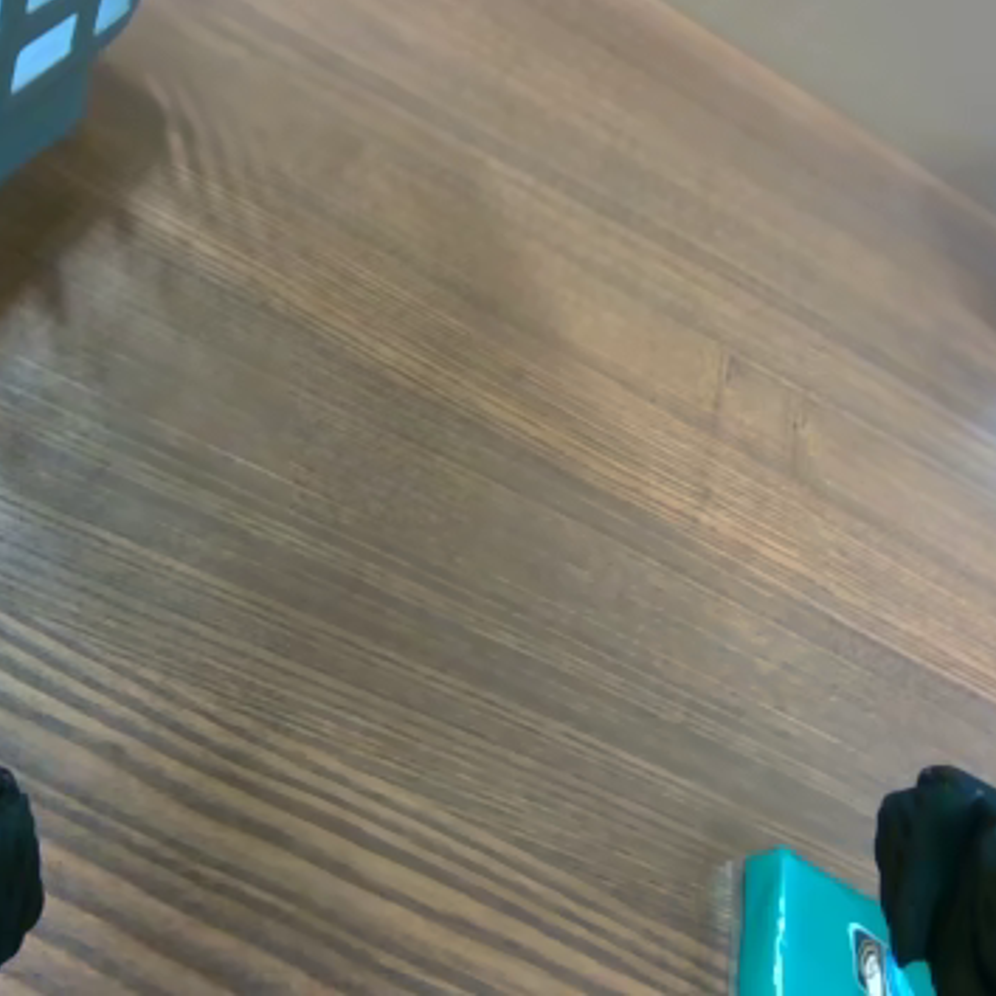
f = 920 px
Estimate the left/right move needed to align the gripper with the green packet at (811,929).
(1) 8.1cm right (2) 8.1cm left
(1)
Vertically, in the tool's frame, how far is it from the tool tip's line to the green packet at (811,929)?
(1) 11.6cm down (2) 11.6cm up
(1)
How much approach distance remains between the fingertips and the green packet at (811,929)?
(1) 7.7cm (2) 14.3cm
(1)
